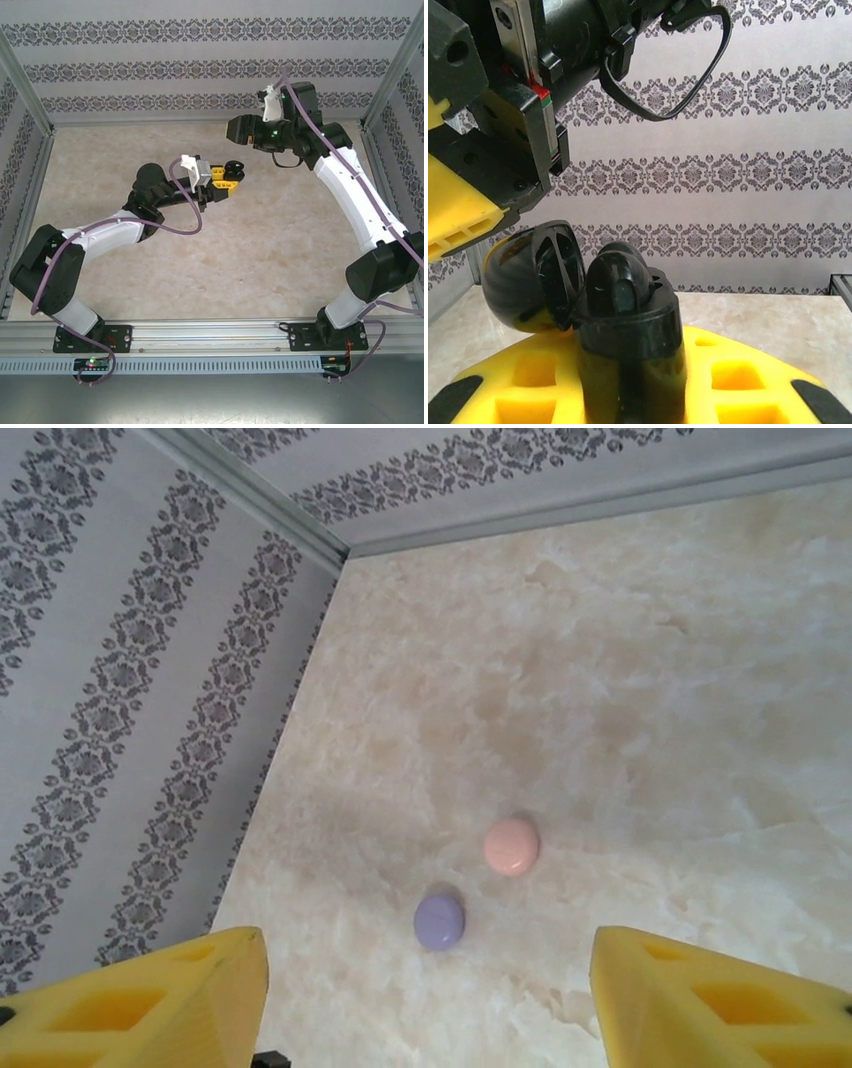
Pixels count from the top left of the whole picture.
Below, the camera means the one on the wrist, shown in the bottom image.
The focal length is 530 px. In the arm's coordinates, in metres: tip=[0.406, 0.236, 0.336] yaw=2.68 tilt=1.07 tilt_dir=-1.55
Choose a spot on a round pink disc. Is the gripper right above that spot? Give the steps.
Round pink disc: pixel (513, 844)
Going straight down, the gripper lands at: (762, 983)
Error right in the picture: about -0.154 m
Error up in the picture: about 0.110 m
Picture right, in the arm's axes = (cos(yaw), sin(yaw)) = (cos(2.68), sin(2.68)) = (-0.895, 0.445)
Picture up, in the arm's axes = (-sin(yaw), cos(yaw)) = (-0.445, -0.895)
Move = error right * picture right + error up * picture up = -0.154 * (-0.895, 0.445) + 0.110 * (-0.445, -0.895) = (0.089, -0.167) m
Target = tip + move = (0.406, 0.236) + (0.089, -0.167) = (0.495, 0.069) m
Distance to move = sqrt(0.089^2 + (-0.167)^2) = 0.189 m
Lined up (within 0.02 m)? 0.189 >= 0.02, so no
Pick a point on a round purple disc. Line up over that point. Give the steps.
Round purple disc: pixel (440, 921)
Going straight down, the gripper lands at: (762, 983)
Error right in the picture: about -0.233 m
Error up in the picture: about 0.056 m
Picture right, in the arm's axes = (cos(yaw), sin(yaw)) = (cos(2.68), sin(2.68)) = (-0.895, 0.445)
Picture up, in the arm's axes = (-sin(yaw), cos(yaw)) = (-0.445, -0.895)
Move = error right * picture right + error up * picture up = -0.233 * (-0.895, 0.445) + 0.056 * (-0.445, -0.895) = (0.184, -0.154) m
Target = tip + move = (0.406, 0.236) + (0.184, -0.154) = (0.590, 0.082) m
Distance to move = sqrt(0.184^2 + (-0.154)^2) = 0.240 m
Lined up already (within 0.02 m)? 0.240 >= 0.02, so no
